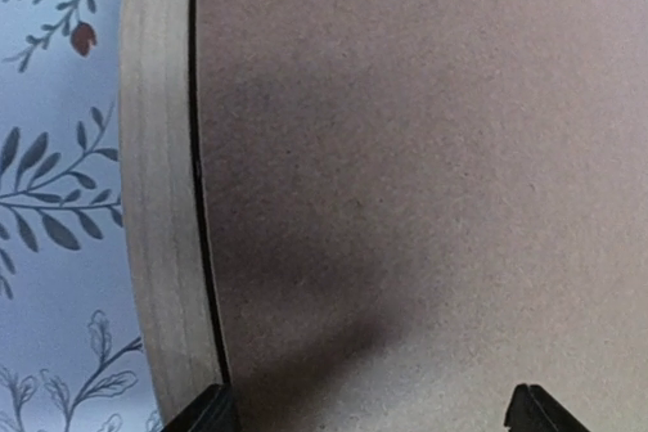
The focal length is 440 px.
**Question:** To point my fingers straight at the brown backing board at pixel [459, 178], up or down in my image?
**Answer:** Up.

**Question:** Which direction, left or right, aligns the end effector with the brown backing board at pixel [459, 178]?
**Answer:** Right.

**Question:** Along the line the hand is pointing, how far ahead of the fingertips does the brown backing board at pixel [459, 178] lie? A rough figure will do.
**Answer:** 3 inches.

